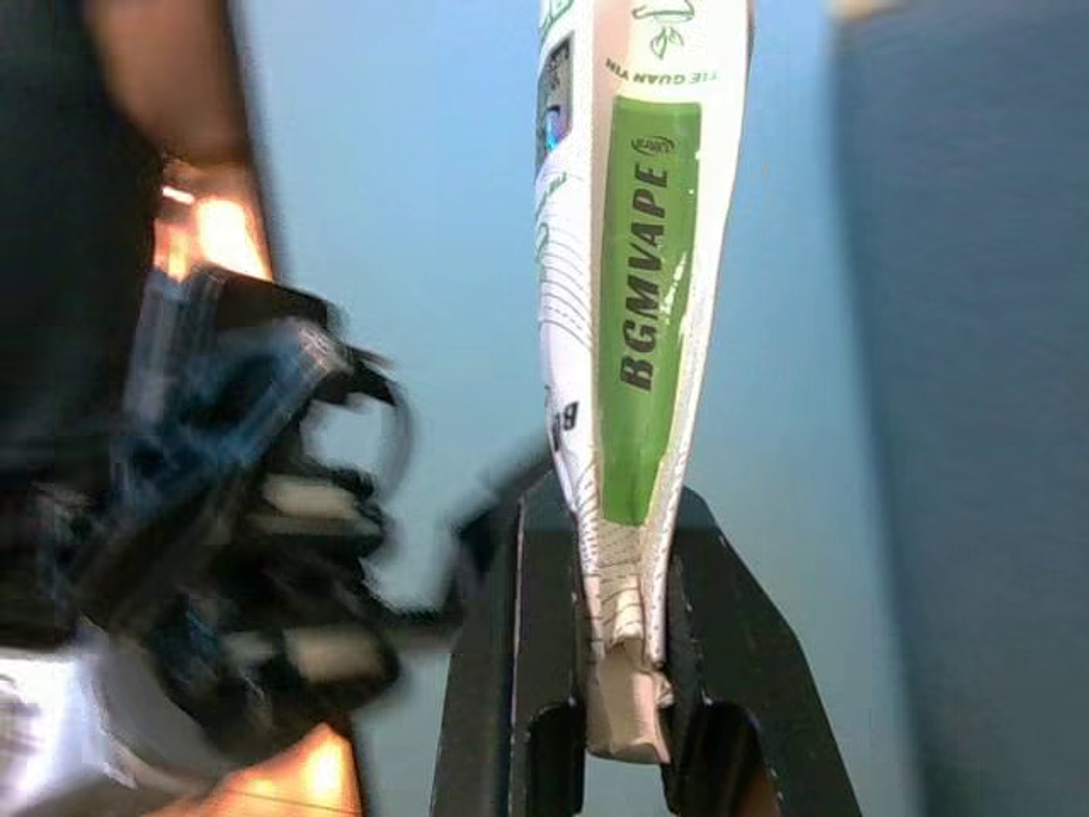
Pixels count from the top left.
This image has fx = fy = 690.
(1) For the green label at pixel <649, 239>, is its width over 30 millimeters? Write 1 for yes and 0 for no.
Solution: 0
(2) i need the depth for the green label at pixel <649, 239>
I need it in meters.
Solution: Approximately 0.085 meters.
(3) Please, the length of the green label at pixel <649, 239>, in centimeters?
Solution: Approximately 5.2 centimeters.
